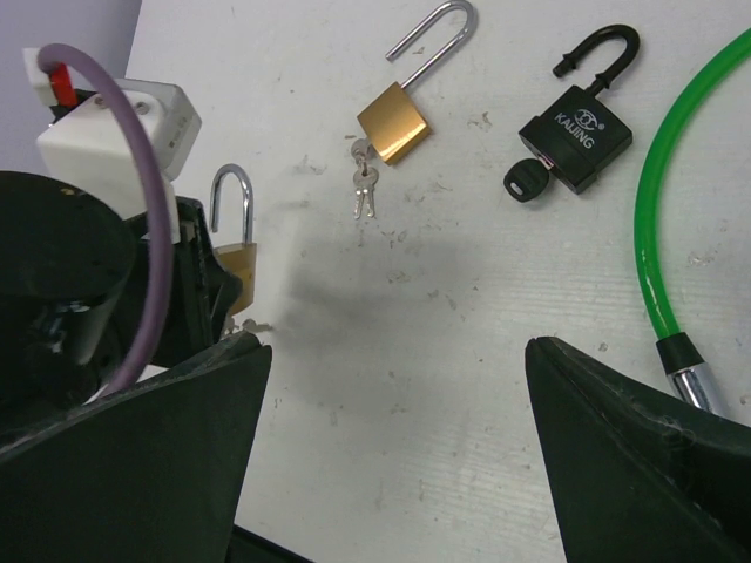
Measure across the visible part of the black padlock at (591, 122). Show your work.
Physical span ≈ 5.5 cm
Opposite edges: (554, 102), (630, 144)
Span in the image = √((630 - 554)² + (144 - 102)²) = 87 px
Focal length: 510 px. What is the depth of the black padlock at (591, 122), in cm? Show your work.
Distance from the camera = focal length · physical span / span in the image = 510 · 5.5 / 87 = 32.2 cm
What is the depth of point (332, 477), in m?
0.394
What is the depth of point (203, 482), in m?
0.105
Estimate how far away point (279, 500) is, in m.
0.416
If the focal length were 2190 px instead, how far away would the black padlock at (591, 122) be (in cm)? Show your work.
Distance from the camera = focal length · physical span / span in the image = 2190 · 5.5 / 87 = 138.4 cm
